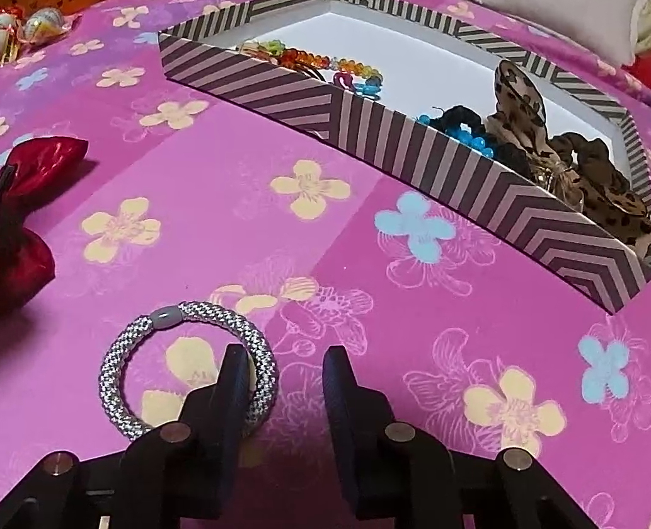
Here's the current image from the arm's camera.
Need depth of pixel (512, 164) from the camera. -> about 19.8 cm
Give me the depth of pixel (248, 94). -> about 21.2 cm
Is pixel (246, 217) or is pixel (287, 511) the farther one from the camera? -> pixel (246, 217)
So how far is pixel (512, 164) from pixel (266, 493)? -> about 20.0 cm
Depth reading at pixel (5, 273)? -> about 12.4 cm
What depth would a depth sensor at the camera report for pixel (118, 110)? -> about 21.8 cm
